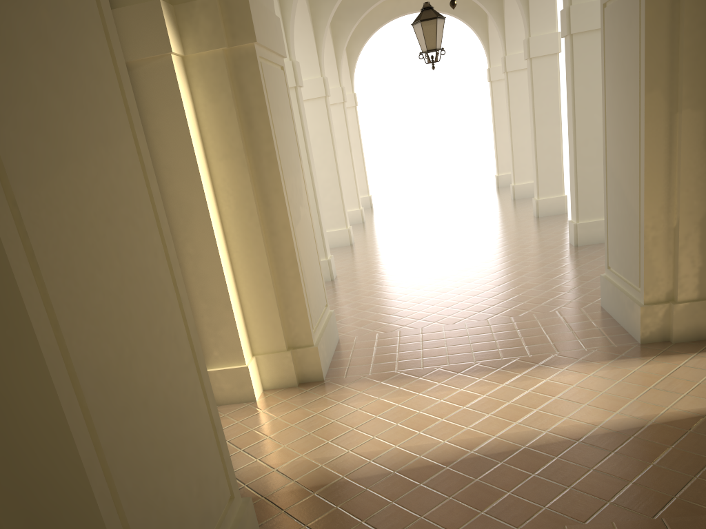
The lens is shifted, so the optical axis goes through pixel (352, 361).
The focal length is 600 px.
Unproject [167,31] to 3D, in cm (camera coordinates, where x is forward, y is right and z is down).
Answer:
(549, -168, -300)

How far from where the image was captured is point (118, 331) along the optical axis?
276 cm

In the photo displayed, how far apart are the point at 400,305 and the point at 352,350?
195 cm

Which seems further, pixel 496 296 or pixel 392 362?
pixel 496 296

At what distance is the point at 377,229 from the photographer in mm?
17358

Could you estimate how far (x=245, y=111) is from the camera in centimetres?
609

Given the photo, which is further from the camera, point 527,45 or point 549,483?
point 527,45

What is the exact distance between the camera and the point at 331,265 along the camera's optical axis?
39.0 feet

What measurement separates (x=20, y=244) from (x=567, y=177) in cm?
2204

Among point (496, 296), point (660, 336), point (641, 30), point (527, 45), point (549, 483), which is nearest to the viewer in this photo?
point (549, 483)

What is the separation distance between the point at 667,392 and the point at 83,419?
4.91 metres

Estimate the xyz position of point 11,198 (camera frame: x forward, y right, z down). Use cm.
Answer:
(217, -123, -59)

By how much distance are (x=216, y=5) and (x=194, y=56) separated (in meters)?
0.50

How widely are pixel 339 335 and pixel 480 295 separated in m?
2.35

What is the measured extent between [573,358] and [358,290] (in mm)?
5104

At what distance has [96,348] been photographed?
2.56 metres

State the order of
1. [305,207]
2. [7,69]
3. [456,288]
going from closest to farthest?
[7,69] → [305,207] → [456,288]

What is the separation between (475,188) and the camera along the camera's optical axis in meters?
22.9

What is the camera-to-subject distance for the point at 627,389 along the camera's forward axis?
18.3 feet

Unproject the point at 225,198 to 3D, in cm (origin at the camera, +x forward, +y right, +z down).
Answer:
(633, -133, -170)

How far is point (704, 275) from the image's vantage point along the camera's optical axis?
6143 mm

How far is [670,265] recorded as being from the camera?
6239mm

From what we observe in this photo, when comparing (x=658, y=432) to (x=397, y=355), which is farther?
(x=397, y=355)
